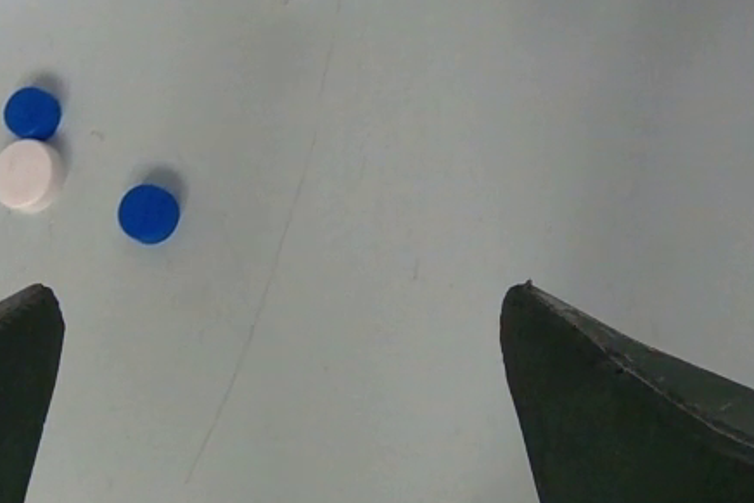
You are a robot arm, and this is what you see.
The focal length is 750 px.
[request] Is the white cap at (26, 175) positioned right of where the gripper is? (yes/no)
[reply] No
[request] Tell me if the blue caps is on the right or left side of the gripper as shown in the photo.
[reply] left
